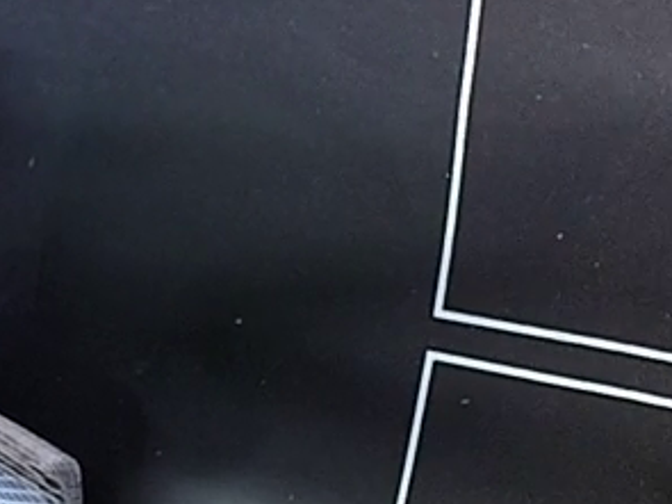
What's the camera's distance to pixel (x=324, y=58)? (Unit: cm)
Roughly 15.1 cm.
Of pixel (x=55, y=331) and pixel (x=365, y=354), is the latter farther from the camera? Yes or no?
No.
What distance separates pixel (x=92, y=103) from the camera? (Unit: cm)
Roughly 17.1 cm.
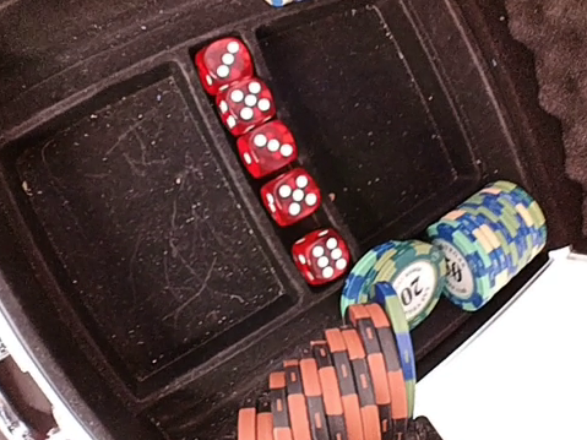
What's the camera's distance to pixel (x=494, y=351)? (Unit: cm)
Roughly 20.2 cm.
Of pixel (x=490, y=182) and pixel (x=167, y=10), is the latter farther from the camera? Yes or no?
No.
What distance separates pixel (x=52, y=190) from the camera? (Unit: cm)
Roughly 12.3 cm.
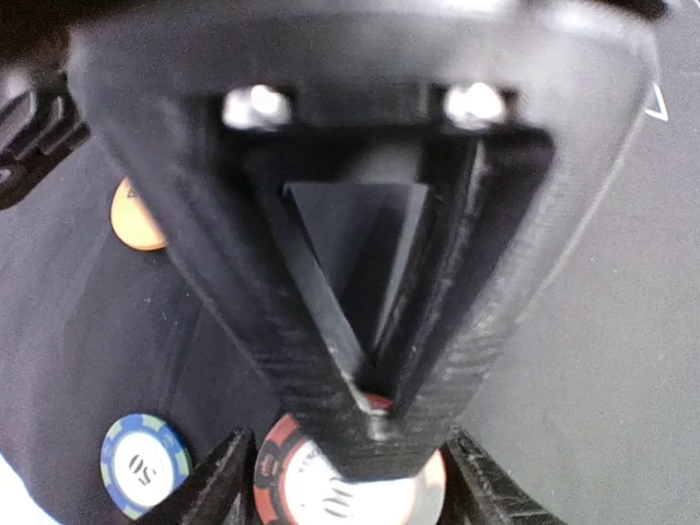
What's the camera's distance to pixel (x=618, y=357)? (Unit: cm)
Roughly 9.4 cm.
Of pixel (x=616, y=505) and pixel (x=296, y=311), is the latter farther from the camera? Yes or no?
No.
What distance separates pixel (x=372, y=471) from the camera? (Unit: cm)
Roughly 6.4 cm.
